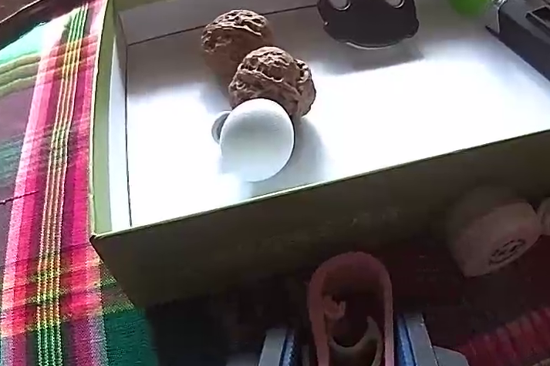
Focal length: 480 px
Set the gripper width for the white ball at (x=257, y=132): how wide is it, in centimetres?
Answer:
2.4cm
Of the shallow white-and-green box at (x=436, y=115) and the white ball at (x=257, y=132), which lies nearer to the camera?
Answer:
The white ball
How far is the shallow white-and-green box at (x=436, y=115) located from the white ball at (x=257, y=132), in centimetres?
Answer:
7.4cm
